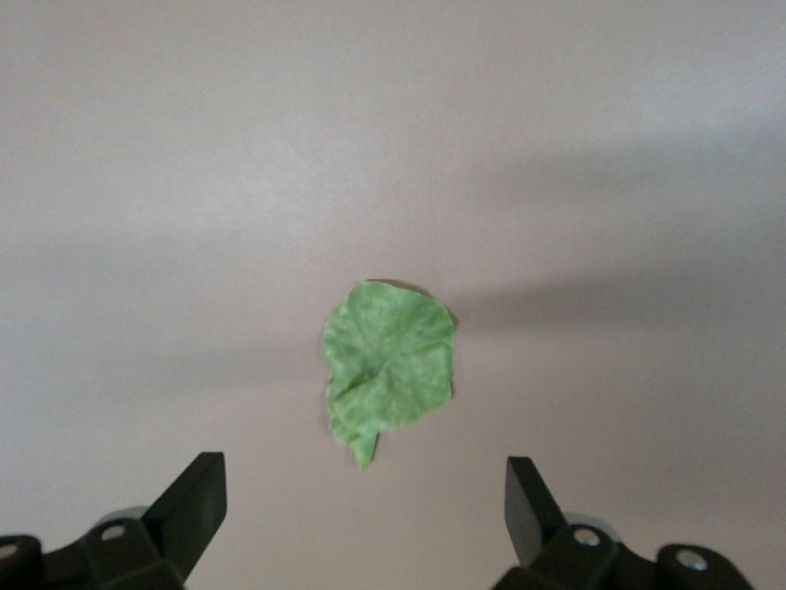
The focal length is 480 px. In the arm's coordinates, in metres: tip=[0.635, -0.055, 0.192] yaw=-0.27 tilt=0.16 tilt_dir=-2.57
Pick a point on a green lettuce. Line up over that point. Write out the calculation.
Green lettuce: pixel (388, 334)
Where the gripper would land: (410, 331)
Error right in the picture ≈ -0.017 m
Error up in the picture ≈ -0.003 m
Picture right, in the arm's axes = (cos(yaw), sin(yaw)) = (cos(-0.27), sin(-0.27)) = (0.964, -0.267)
Picture up, in the arm's axes = (-sin(yaw), cos(yaw)) = (0.267, 0.964)
Move = error right × picture right + error up × picture up = -0.017 × (0.964, -0.267) + (-0.003) × (0.267, 0.964) = (-0.017, 0.002) m
Goal = tip + move = (0.635, -0.055) + (-0.017, 0.002) = (0.618, -0.053) m
Distance to move = √((-0.017)² + 0.002²) = 0.017 m
Lined up already (within 0.02 m)? 0.017 < 0.02, so yes
